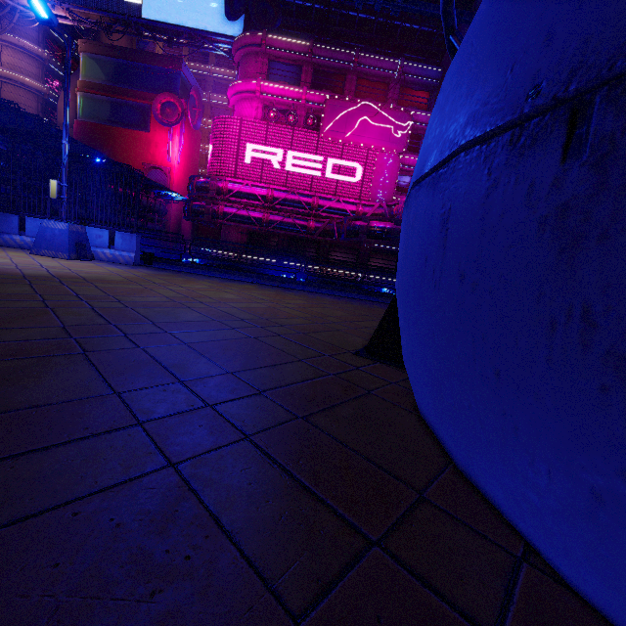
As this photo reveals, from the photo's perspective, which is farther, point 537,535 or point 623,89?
point 537,535

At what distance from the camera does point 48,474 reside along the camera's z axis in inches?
52.9

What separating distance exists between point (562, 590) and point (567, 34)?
6.62 ft

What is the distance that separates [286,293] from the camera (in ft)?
29.9

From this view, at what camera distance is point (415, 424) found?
2.35m

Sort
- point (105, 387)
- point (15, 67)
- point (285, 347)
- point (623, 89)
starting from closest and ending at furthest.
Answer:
point (623, 89)
point (105, 387)
point (285, 347)
point (15, 67)

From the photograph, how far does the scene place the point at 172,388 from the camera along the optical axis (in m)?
2.29

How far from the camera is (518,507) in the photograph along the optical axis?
137 cm

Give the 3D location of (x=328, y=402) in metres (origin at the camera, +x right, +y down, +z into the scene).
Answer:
(0.12, 0.71, 2.48)

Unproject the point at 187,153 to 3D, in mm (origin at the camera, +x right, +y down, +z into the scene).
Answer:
(-18685, -23775, 46531)

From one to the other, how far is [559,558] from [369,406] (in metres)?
1.42

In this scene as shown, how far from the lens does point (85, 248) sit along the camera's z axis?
9.38m

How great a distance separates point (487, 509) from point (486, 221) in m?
1.40

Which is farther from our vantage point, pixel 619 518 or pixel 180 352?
pixel 180 352

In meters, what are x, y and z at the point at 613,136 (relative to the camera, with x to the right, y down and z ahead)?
(0.85, -0.50, 0.89)

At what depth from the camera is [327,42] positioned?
139ft

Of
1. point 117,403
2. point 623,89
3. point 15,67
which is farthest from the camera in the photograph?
point 15,67

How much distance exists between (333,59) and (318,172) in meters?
12.2

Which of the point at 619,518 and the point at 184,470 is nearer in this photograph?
the point at 619,518

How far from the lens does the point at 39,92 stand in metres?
46.2

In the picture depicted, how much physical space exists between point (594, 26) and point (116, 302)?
5356 millimetres

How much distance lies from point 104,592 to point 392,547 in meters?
1.01

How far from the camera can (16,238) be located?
958 cm
